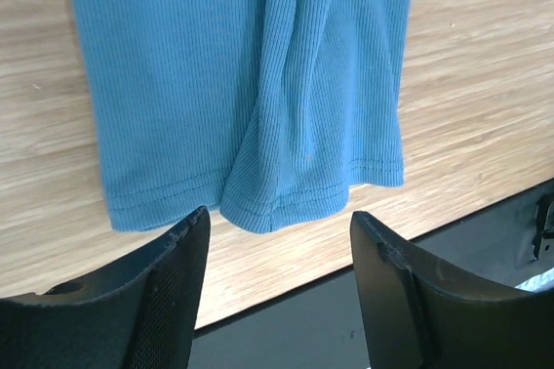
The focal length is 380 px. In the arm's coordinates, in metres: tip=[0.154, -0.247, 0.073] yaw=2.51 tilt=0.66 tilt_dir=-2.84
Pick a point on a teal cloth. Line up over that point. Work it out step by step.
Teal cloth: at (244, 55)
Where the gripper would land: (242, 177)
Gap right in the image ≈ 0.006 m
Gap up in the image ≈ 0.058 m
Image right, in the arm's axes = (cos(yaw), sin(yaw)) = (cos(2.51), sin(2.51)) = (-0.807, 0.590)
Image up, in the arm's axes = (-sin(yaw), cos(yaw)) = (-0.590, -0.807)
Move = gap right · image right + gap up · image up = 0.006 · (-0.807, 0.590) + 0.058 · (-0.590, -0.807) = (-0.039, -0.043) m
Target = tip + move = (0.154, -0.247) + (-0.039, -0.043) = (0.115, -0.290) m
Distance to move = √((-0.039)² + (-0.043)²) = 0.058 m
Already lined up (within 0.02 m)? 0.058 ≥ 0.02, so no
